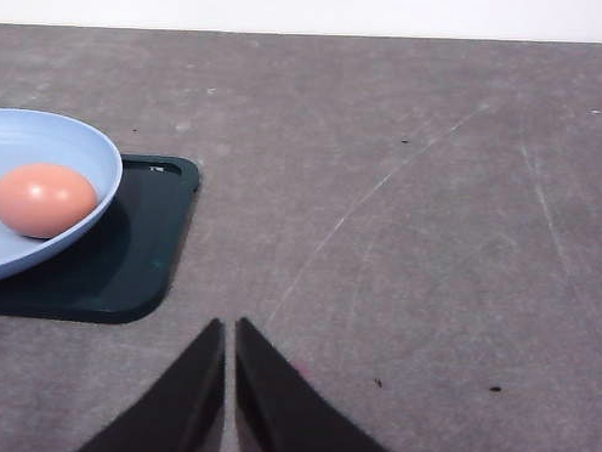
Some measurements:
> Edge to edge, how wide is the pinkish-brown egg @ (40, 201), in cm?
The pinkish-brown egg @ (40, 201): about 4.9 centimeters.
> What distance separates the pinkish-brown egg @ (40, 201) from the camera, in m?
The camera is 0.303 meters from the pinkish-brown egg @ (40, 201).
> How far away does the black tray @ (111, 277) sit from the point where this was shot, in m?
0.303 meters from the camera.
